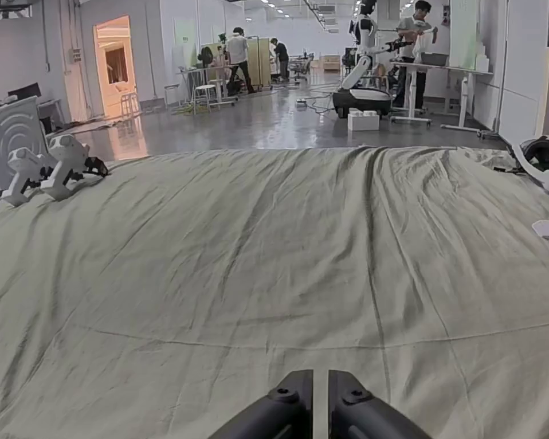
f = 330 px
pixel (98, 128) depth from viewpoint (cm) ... 567.7
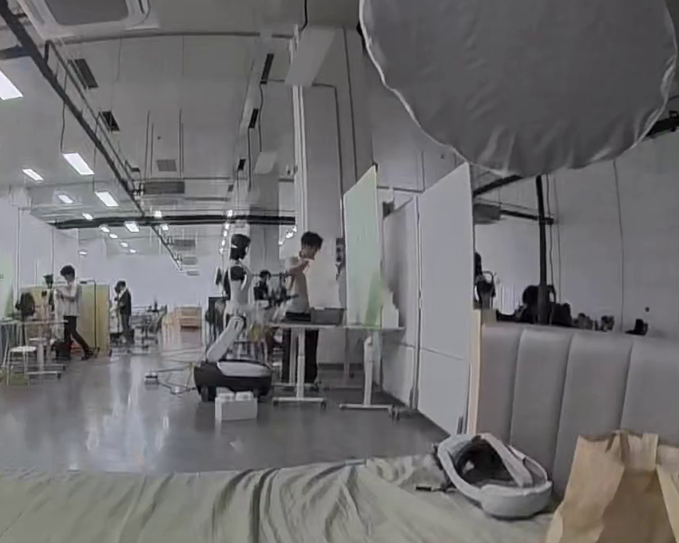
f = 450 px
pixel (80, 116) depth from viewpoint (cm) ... 539.3
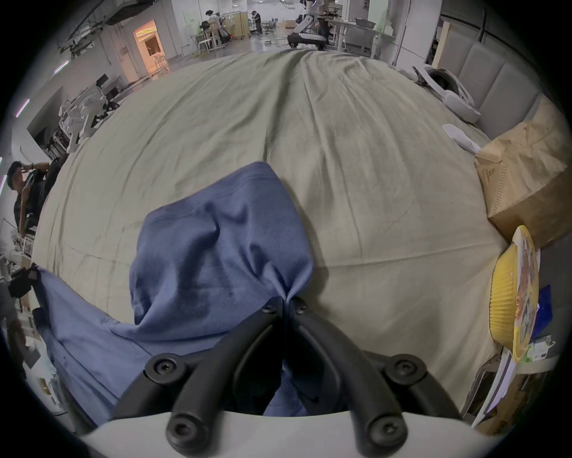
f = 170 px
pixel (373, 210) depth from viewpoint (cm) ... 13.1
